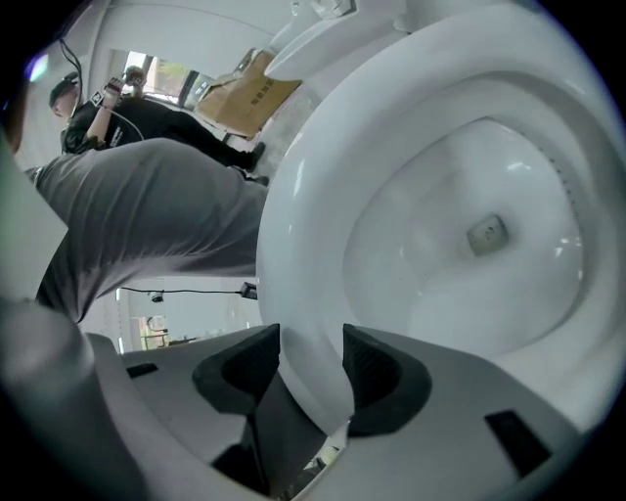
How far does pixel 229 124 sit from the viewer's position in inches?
40.29

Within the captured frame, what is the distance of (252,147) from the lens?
3.973ft

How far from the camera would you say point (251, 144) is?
1238 mm

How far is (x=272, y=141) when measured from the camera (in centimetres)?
100.0

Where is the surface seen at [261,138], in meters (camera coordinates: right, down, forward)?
(-0.461, -1.051, 1.121)

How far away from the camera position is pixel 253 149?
1.182 m

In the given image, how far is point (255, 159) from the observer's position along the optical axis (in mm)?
1126

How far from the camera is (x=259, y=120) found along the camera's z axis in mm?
1081

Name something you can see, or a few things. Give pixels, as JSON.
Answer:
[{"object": "seat", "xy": [324, 197]}]

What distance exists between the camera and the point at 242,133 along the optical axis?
115.4 cm
